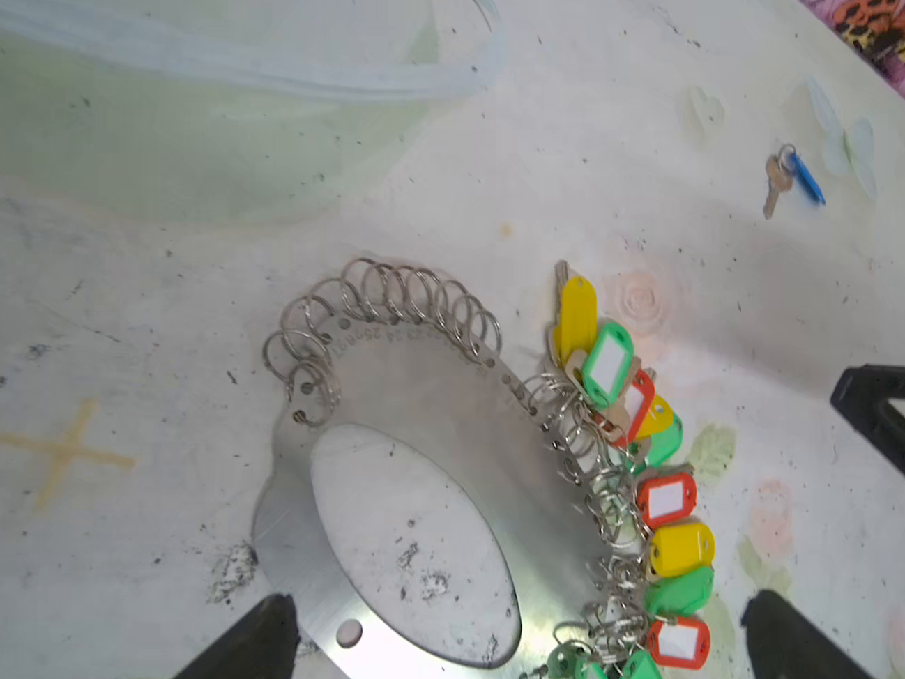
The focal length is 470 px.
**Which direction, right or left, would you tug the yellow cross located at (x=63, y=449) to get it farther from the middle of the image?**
Left.

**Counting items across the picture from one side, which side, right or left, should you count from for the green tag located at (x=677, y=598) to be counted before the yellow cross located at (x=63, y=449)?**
Right.

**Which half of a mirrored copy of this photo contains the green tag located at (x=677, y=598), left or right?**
Left.

